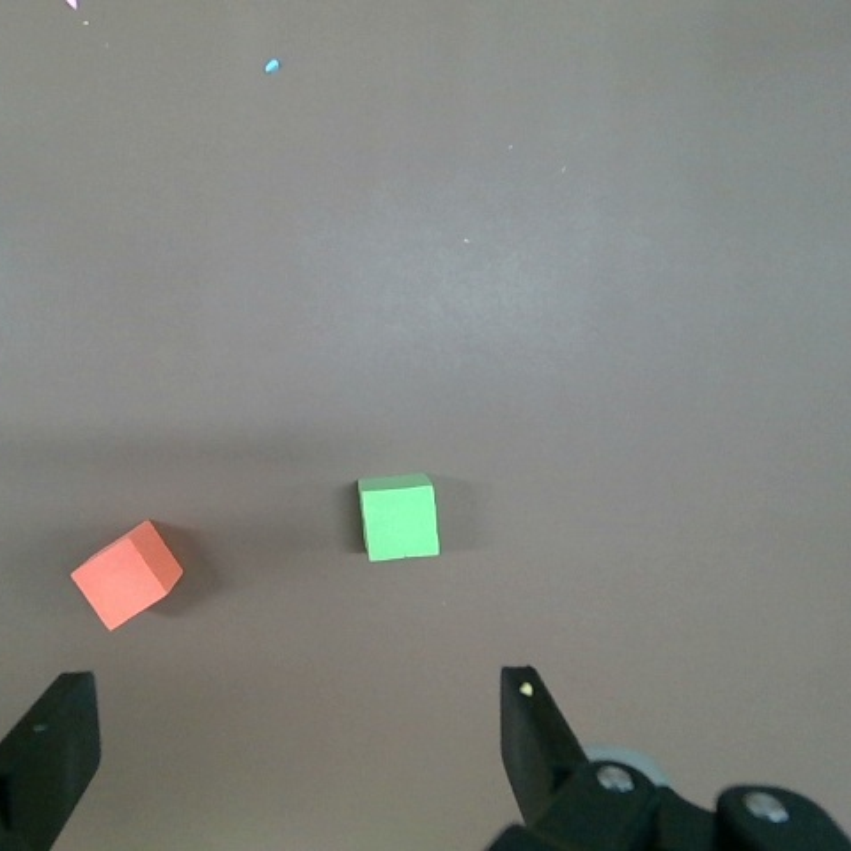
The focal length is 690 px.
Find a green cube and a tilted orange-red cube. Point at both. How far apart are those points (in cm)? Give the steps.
Green cube: pixel (396, 518), depth ≈ 56.2 cm
Tilted orange-red cube: pixel (126, 571), depth ≈ 57.6 cm
Difference in the image plane ≈ 23.0 cm
Depth difference = 57.6 - 56.2 = 1.4 cm
Distance = sqrt(difference in the image plane^2 + depth difference^2) = sqrt(23.0^2 + 1.4^2) = 23.0 cm
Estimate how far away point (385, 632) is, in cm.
63.6
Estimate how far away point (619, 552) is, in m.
0.62
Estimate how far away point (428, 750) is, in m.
0.65
